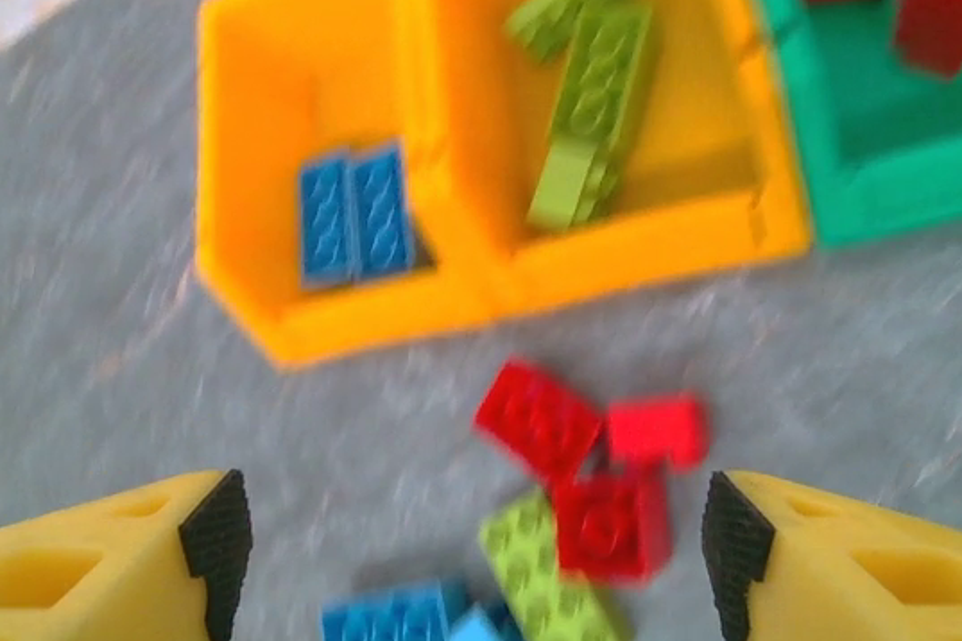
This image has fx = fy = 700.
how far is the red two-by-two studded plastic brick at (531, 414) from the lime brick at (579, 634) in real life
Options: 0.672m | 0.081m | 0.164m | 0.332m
0.081m
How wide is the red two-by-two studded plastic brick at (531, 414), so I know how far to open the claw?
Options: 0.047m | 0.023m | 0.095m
0.047m
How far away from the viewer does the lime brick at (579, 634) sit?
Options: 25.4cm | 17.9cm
25.4cm
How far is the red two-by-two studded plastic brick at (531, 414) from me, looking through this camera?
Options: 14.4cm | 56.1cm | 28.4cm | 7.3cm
28.4cm
